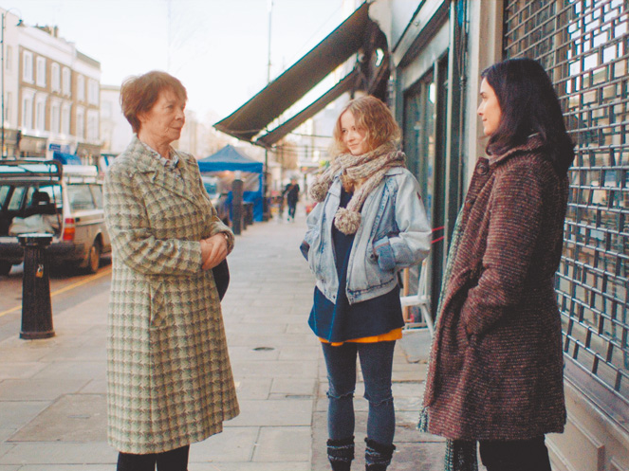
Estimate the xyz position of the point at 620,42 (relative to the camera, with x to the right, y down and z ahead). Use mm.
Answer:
(1207, -763, 2663)

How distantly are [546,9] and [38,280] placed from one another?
540cm

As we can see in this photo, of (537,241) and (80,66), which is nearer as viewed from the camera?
(537,241)

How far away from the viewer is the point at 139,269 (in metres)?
2.58

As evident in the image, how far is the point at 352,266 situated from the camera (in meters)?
3.01

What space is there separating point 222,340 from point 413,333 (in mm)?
3948

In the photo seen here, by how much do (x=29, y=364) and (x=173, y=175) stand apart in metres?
3.95

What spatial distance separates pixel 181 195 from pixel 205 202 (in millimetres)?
209

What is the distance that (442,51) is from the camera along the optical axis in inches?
247

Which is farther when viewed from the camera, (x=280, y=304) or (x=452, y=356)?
(x=280, y=304)

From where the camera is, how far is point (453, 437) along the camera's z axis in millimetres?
2124

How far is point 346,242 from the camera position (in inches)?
122

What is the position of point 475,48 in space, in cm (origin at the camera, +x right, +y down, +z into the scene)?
(109, -126, 460)

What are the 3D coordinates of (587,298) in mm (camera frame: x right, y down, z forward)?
(1239, 289, 3074)

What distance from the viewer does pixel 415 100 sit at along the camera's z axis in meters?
9.14

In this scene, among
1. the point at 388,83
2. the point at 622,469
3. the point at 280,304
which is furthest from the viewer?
the point at 388,83

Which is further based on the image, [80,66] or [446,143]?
[80,66]

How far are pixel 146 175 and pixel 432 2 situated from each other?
14.2 ft

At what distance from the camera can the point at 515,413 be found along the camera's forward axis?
2093mm

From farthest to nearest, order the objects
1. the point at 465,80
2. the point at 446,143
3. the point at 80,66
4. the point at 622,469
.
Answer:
1. the point at 80,66
2. the point at 446,143
3. the point at 465,80
4. the point at 622,469

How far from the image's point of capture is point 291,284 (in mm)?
10801

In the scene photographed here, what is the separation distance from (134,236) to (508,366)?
140cm

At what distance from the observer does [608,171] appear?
109 inches
